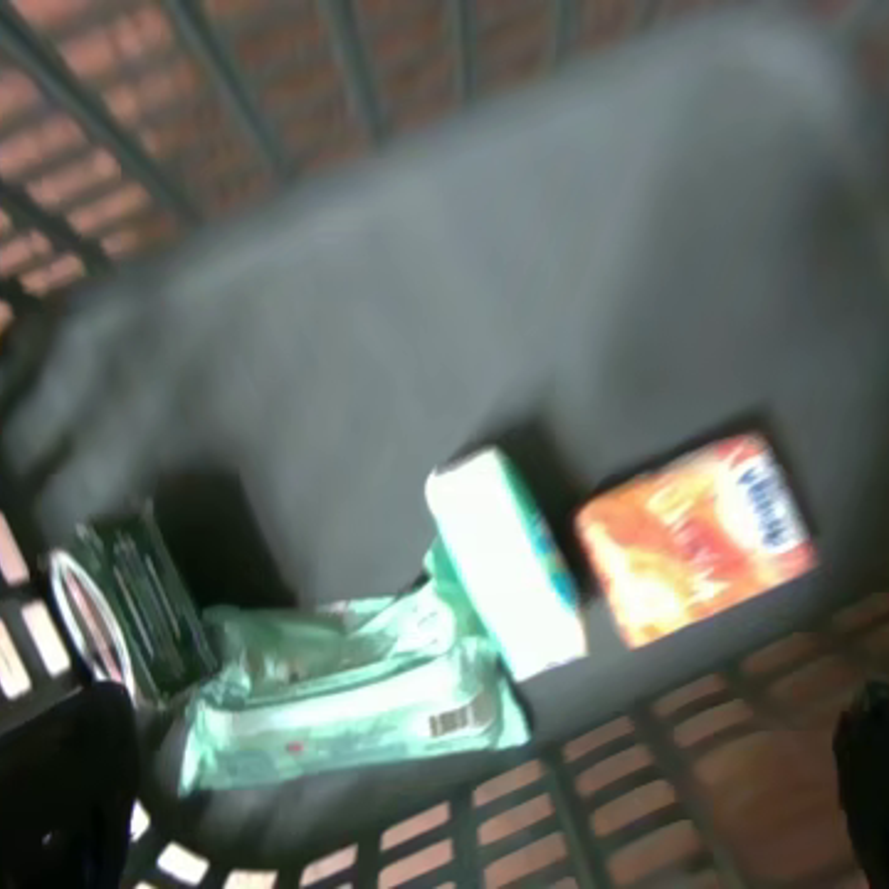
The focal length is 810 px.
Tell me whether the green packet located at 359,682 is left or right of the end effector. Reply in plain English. Compared with the jaws, the green packet located at 359,682 is off to the left.
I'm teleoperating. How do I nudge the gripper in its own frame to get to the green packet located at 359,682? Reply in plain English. Using the gripper's own axes, the move from the fingertips to the green packet located at 359,682 is 4.2 centimeters left, 12.3 centimeters down and 14.1 centimeters forward.
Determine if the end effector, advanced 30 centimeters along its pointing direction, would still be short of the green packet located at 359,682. No.
